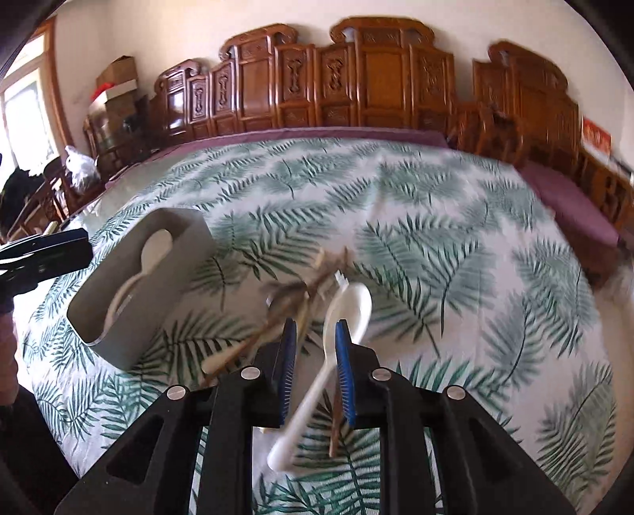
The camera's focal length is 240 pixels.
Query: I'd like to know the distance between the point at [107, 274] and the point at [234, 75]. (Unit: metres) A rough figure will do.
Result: 1.42 m.
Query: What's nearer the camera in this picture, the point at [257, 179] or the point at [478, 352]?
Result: The point at [478, 352].
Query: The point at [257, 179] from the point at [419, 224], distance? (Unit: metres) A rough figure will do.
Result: 0.30 m.
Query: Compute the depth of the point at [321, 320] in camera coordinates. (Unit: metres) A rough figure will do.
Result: 0.21 m.
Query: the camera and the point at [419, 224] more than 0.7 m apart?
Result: No.
